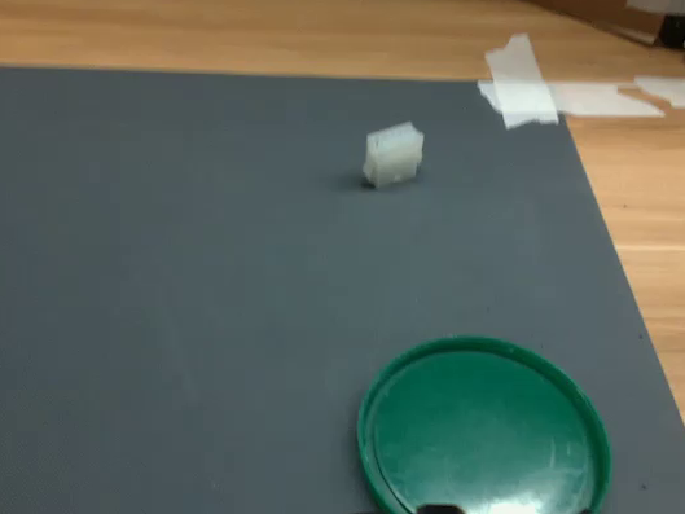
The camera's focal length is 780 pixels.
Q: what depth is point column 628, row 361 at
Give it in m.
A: 0.306 m
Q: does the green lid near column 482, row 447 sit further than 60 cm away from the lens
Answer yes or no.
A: No
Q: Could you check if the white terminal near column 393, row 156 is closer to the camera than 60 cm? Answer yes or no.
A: Yes
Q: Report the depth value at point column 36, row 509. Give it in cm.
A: 25.3 cm
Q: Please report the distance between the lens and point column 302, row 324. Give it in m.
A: 0.313 m
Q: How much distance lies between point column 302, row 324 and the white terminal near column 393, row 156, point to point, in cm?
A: 9.8 cm
